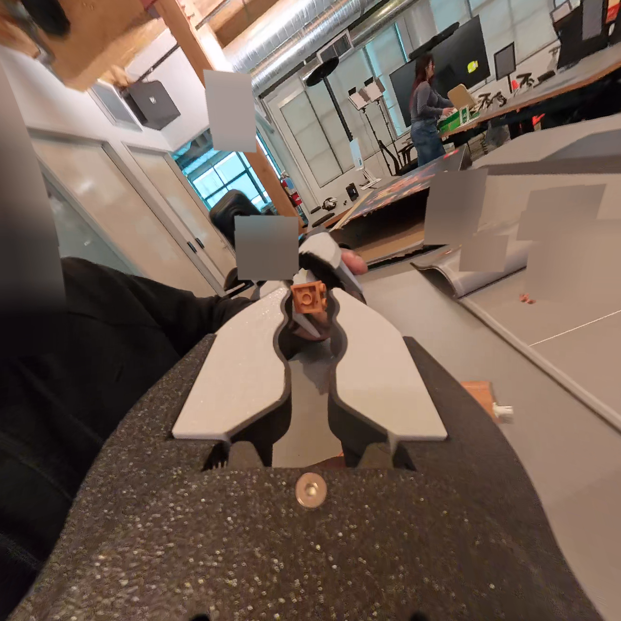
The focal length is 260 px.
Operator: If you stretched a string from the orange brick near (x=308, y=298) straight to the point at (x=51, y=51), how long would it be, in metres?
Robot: 4.032 m or so.
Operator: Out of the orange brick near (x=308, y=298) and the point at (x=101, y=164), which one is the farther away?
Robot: The point at (x=101, y=164) is farther.
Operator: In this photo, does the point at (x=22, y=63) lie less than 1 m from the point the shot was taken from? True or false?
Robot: False.
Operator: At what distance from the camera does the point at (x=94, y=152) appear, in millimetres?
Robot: Depth: 2645 mm.
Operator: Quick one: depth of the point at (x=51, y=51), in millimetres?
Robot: The camera is 2387 mm from the point at (x=51, y=51).
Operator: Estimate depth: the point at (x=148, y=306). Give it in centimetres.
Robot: 38.4 cm or so.
